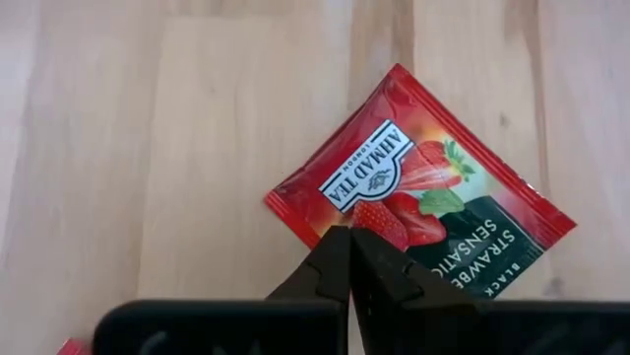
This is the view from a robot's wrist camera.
Question: From the camera's point of view, which is nearer: pixel (193,314) or pixel (397,260)?
Answer: Pixel (193,314).

Question: Give me the range from the camera to pixel (131,311).
Answer: About 3.6 cm.

Question: For this image, determine the depth of pixel (321,248).
Answer: About 8.5 cm.

Question: From the camera, how far is pixel (176,319)?
Answer: About 3.7 cm.

